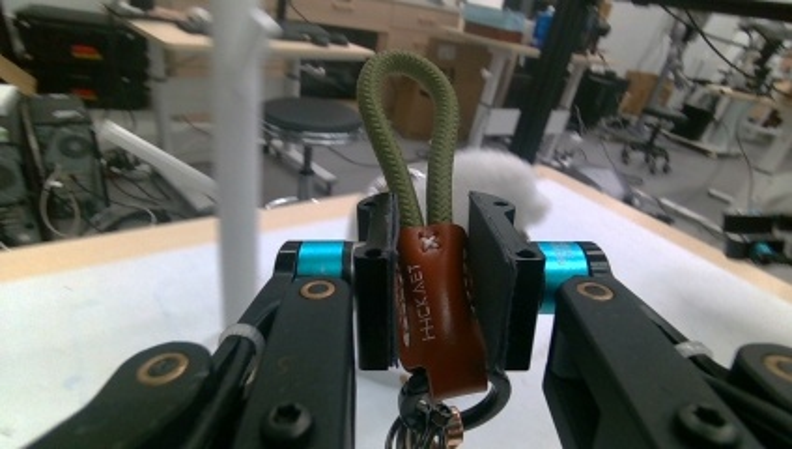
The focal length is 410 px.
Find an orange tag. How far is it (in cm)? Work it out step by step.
Pixel: (441, 341)
Edges: (427, 227), (448, 396)
Apparent size = √((448 - 427)² + (396 - 227)²) = 170 px
Real size ≈ 3.8 cm
Depth = focal length · real size / apparent size = 410 · 3.8 / 170 = 9.2 cm
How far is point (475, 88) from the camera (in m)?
2.658
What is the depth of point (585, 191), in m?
0.690
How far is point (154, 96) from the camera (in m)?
1.521
